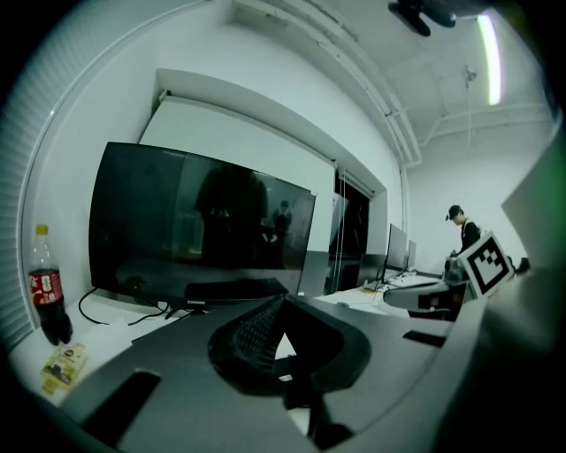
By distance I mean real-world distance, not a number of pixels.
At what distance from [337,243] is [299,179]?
2.438 feet

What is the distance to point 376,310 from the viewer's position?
51.2cm

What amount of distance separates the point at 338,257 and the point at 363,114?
185.0cm

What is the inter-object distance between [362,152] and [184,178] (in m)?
1.412

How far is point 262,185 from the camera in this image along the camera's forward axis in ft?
1.131

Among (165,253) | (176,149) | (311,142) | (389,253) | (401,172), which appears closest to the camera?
(165,253)

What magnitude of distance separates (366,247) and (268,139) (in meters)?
1.557

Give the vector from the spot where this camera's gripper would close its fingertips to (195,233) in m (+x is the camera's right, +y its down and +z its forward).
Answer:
(-0.207, -0.040, 0.168)

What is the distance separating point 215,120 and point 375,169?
4.973 ft

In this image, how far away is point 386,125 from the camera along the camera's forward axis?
1460 millimetres

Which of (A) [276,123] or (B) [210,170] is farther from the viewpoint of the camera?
(A) [276,123]

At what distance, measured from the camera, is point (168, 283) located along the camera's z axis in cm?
24.9

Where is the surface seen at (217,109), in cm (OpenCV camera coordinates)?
(-38.0, -70.1, 59.3)

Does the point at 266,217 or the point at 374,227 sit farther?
the point at 374,227

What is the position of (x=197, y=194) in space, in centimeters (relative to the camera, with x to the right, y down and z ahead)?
(-19.5, -7.7, 27.4)

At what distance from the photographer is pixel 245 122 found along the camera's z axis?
67.9 cm

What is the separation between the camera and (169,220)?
249 mm

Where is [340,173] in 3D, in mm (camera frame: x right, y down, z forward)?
(565, -516, 1177)

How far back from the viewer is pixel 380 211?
1404 millimetres

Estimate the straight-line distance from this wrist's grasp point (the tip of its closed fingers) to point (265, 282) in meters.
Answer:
0.283

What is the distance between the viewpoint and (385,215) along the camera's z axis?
135.0 centimetres

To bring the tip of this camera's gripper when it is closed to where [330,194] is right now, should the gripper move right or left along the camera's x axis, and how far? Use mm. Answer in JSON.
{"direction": "right", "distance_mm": 376}

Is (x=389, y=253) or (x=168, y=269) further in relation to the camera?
(x=389, y=253)

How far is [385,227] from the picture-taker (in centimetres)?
132.5

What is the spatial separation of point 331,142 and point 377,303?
110.9 cm

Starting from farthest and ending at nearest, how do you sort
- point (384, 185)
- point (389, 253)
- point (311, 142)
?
point (384, 185), point (311, 142), point (389, 253)

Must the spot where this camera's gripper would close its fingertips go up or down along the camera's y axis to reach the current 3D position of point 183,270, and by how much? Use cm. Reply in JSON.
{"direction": "down", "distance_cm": 4.8}
